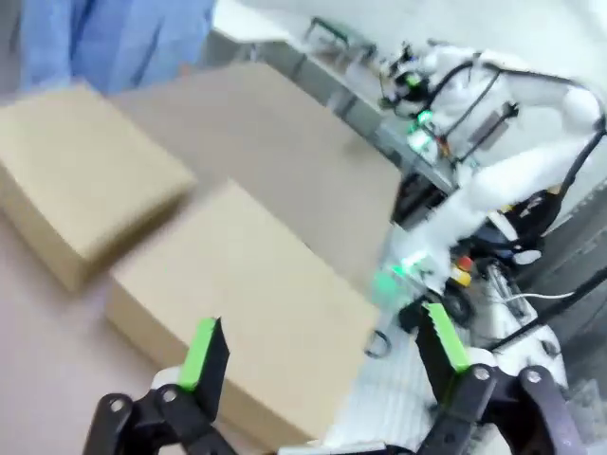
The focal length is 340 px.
The spot at pixel (374,44) appears at a camera distance of 278.1cm.
As for the spot at pixel (145,139) and the spot at pixel (94,149), the farther away is the spot at pixel (145,139).
Seen from the camera, the blurred box at (256,302) lies at a depth of 33.4cm.
Looking through the camera, the spot at pixel (185,296) is about 29.4cm away.
